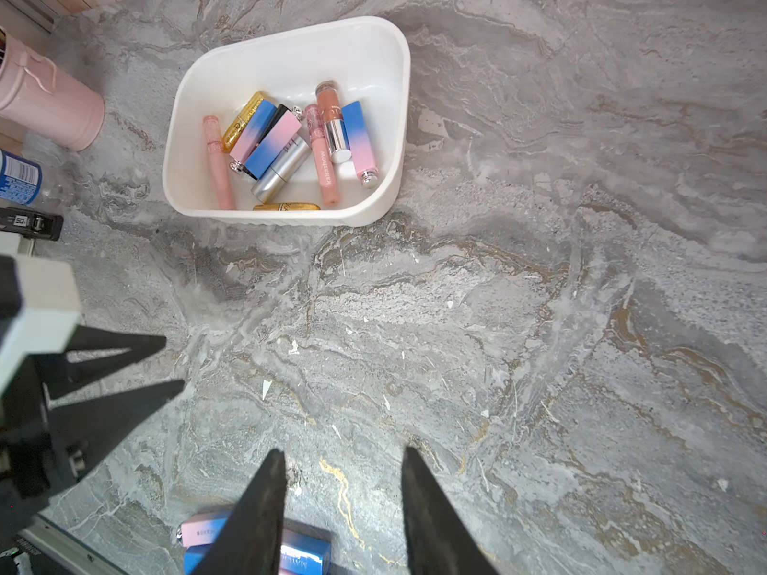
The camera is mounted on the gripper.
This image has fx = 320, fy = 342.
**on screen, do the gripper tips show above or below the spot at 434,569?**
above

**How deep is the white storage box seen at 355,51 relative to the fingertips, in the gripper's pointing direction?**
12.0 in

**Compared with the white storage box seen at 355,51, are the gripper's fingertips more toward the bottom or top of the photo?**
bottom

